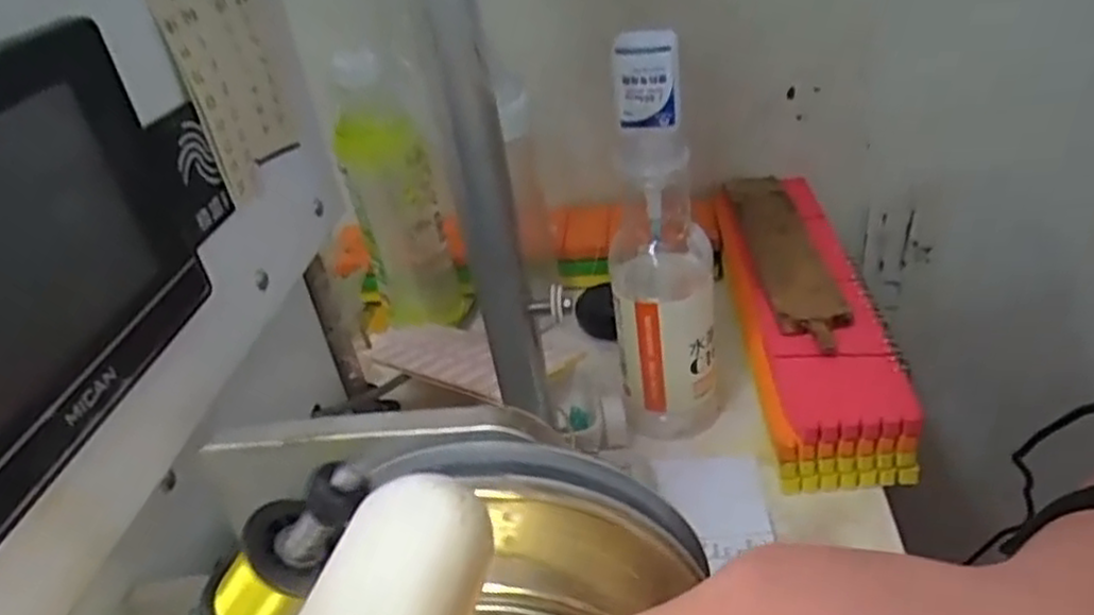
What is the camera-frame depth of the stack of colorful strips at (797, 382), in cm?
55.4
